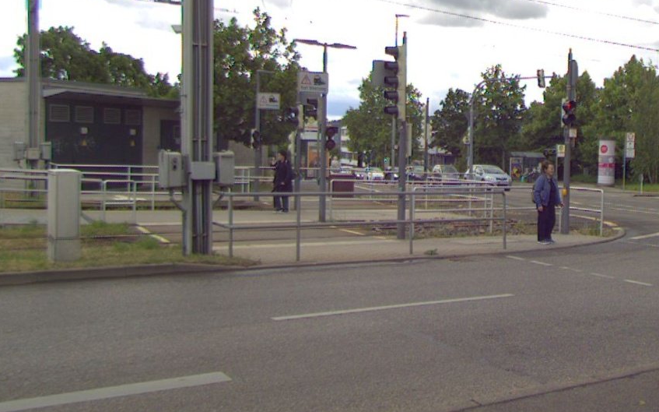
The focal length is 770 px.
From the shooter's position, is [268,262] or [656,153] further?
[656,153]

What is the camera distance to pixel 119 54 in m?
60.4

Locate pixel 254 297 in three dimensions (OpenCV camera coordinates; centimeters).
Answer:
(-78, 95, 859)

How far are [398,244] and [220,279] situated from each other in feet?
13.1

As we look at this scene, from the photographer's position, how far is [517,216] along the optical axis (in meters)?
20.0

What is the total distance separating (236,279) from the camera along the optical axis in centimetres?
952

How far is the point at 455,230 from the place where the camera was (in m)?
15.8

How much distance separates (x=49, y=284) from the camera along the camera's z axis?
9.19 metres

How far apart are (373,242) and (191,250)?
3.51 m

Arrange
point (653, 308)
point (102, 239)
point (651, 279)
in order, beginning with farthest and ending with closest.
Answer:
point (102, 239) → point (651, 279) → point (653, 308)

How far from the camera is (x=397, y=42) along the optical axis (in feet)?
48.4

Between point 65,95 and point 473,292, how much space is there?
78.0 ft

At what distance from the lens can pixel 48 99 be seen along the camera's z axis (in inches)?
1129

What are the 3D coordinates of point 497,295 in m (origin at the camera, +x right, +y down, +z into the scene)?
(1.89, 0.97, 8.45)

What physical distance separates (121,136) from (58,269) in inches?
908

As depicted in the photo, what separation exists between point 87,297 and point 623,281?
628 cm

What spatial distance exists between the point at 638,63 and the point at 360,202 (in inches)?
1736

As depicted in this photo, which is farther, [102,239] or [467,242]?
[102,239]

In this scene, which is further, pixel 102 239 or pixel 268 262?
pixel 102 239

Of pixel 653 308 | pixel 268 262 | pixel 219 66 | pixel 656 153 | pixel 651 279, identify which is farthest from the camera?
pixel 656 153

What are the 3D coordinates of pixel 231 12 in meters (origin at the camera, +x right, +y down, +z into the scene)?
(-3.92, -7.65, 32.04)

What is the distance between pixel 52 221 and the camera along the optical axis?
35.2ft

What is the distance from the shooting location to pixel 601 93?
73.6 m
